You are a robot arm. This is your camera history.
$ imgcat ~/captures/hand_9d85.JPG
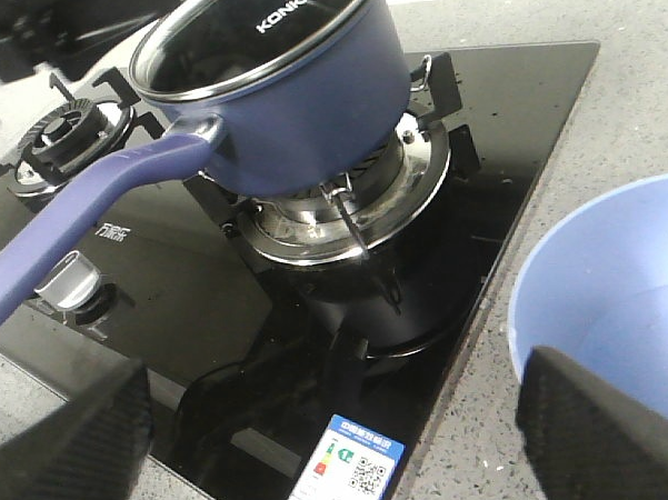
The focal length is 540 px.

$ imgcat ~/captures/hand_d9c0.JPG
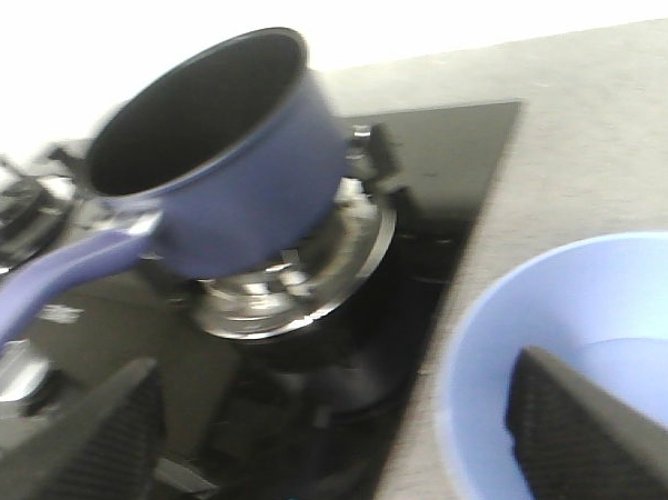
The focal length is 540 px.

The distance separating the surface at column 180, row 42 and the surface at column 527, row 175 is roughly 20.3 inches.
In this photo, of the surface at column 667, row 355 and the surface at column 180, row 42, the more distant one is the surface at column 180, row 42.
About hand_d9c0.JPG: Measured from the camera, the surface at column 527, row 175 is 15.4 inches away.
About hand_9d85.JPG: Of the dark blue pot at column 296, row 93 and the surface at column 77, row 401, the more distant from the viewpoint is the dark blue pot at column 296, row 93.
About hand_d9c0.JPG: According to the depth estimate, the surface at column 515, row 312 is 11.1 inches from the camera.
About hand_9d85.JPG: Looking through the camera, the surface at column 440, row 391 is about 11.5 inches away.
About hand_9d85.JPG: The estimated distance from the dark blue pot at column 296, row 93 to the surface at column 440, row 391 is 6.9 inches.
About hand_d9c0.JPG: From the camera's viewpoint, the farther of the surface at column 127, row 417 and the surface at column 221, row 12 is the surface at column 221, row 12.
